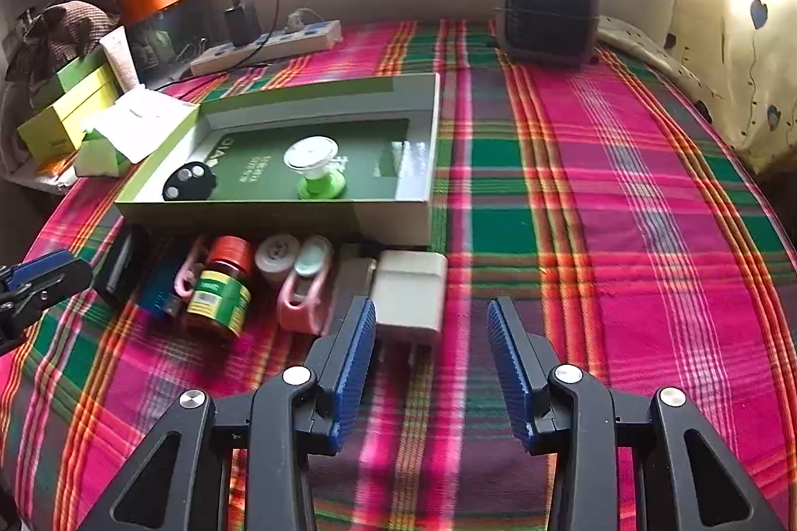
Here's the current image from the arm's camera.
Operator: With the least rotation, the arm should get the black key fob off the edge of the image. Should the camera yaw right or left?
Robot: right
Operator: After the wrist spins the camera half a turn around its viewing axis, where would the red-capped bottle near <221, 287> be relative to the white charger: right or left?
Robot: right
Operator: If a lamp at the camera lit two equally pale objects, which would get less light, the black key fob or the white charger?
Robot: the black key fob
Operator: After the wrist spins the camera half a turn around its viewing axis, where would the red-capped bottle near <221, 287> be relative to the white charger: left or right?
Robot: right
Operator: If you subtract the horizontal image position of the black key fob from that of the green-and-white spool, measured from the left edge, is the result positive?
Robot: yes
